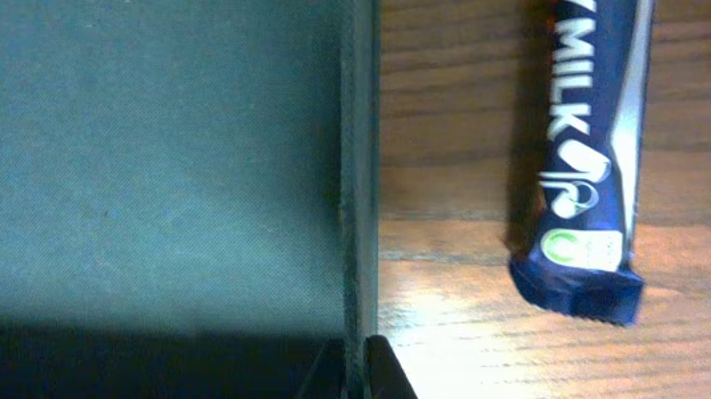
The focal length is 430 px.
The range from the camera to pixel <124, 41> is 15 cm.
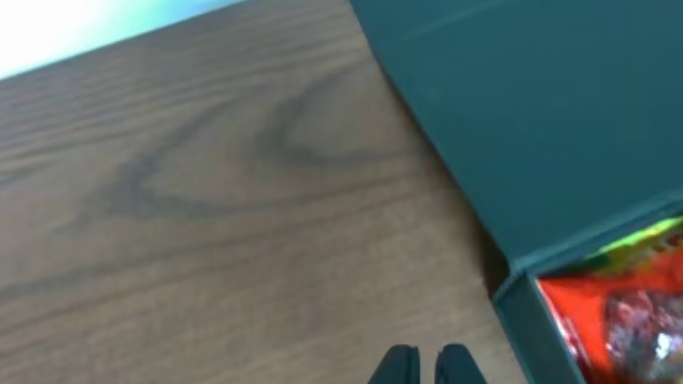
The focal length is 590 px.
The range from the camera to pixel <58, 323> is 33 cm.
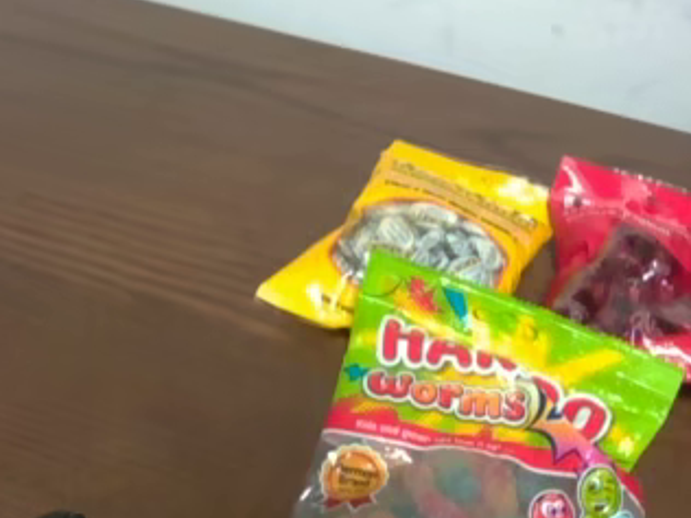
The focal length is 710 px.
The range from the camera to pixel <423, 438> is 27 cm.
